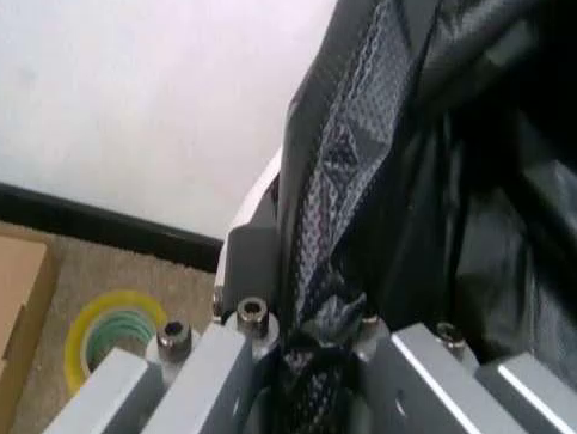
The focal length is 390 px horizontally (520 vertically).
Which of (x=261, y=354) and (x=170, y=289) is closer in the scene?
(x=261, y=354)

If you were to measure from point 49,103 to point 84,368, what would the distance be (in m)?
0.224

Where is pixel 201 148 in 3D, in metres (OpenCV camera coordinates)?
(-0.103, -0.060, 0.449)

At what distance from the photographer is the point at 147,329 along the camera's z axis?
0.458 metres

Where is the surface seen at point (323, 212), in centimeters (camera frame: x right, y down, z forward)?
(0.7, -0.1, 8.4)

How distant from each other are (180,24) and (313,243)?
337mm

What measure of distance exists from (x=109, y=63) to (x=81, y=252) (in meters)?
0.228

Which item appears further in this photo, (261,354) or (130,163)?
(130,163)

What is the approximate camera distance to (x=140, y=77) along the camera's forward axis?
394 millimetres

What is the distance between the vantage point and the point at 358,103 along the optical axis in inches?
3.33

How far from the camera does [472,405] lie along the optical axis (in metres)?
0.069

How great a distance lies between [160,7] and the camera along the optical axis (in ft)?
1.173

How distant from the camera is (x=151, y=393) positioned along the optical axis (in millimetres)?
76

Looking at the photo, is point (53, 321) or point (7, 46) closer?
point (7, 46)

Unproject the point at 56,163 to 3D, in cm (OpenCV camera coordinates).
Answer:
(-28.7, -5.0, 45.1)

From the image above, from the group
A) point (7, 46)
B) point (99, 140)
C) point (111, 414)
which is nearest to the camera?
point (111, 414)

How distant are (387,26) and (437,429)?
62mm

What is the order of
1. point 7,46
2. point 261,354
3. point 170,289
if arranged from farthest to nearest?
point 170,289, point 7,46, point 261,354

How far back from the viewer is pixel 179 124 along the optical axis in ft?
1.407

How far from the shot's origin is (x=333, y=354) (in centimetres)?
8.7

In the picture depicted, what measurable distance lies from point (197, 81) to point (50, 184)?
0.234 m

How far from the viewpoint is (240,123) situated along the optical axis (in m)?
0.433

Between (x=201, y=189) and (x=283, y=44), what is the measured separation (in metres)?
0.177
